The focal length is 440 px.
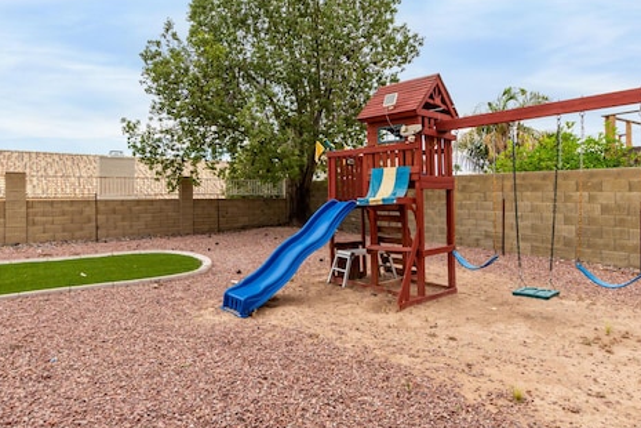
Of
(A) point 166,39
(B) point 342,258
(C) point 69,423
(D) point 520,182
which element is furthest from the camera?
(A) point 166,39

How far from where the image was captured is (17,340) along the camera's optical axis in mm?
4557

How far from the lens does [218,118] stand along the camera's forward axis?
556 inches

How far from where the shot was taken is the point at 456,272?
339 inches

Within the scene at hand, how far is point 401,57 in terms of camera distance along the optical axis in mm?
14925

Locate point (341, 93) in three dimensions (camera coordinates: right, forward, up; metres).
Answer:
(0.66, 14.11, 3.93)

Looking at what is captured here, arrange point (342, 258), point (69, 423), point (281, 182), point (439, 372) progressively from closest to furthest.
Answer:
1. point (69, 423)
2. point (439, 372)
3. point (342, 258)
4. point (281, 182)

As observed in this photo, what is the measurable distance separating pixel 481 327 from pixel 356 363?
192 cm

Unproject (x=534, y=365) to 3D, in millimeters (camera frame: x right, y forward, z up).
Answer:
(1924, 4158, -1353)

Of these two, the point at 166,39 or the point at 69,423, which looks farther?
the point at 166,39

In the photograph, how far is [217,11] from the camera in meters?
14.6

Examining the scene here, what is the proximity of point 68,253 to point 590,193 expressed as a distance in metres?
11.9

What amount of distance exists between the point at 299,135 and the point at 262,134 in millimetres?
2194

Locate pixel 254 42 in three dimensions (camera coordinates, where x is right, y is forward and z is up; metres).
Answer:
(-2.27, 14.63, 5.87)

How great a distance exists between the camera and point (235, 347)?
14.7 ft

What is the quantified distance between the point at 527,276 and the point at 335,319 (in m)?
4.56

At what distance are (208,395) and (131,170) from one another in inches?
890

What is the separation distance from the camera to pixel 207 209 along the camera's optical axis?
1569cm

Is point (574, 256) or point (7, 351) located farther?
point (574, 256)

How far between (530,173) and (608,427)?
26.3 feet

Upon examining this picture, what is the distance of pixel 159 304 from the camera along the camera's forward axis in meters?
6.07

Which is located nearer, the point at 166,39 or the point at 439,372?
the point at 439,372

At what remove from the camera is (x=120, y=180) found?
15.5m
